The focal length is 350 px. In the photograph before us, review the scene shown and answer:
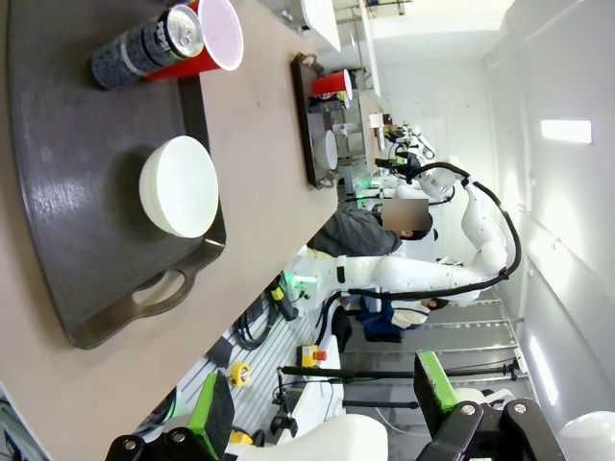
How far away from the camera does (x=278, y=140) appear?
765mm

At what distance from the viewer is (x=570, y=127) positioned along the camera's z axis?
94.16 inches

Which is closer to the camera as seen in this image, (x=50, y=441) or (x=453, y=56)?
(x=50, y=441)

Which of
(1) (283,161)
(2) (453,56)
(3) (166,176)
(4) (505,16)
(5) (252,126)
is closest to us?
(3) (166,176)

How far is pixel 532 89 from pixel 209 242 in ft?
13.021

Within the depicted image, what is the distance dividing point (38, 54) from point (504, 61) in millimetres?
4772

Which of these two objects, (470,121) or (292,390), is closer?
(292,390)

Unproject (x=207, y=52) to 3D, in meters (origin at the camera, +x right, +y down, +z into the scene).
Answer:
(-0.102, -0.187, 0.312)

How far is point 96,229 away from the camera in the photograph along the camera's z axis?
296 mm

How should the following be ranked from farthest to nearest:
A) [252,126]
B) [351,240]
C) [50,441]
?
[351,240]
[252,126]
[50,441]

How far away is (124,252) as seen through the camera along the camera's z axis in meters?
0.332

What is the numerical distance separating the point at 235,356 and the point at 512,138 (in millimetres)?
4336

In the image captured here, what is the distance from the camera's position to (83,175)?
278mm

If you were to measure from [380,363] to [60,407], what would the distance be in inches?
150.82

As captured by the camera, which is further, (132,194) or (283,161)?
(283,161)

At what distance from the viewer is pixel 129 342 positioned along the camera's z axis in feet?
1.076

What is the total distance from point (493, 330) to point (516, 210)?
154.5cm

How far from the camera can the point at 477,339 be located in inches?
147.83

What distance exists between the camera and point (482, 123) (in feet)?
14.111

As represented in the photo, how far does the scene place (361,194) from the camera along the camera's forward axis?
3.039 meters

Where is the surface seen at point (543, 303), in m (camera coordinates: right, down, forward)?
(2.576, 0.743, 3.144)

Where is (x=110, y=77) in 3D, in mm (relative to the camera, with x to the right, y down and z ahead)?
(-189, -153, 274)

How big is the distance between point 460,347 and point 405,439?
4.715 ft
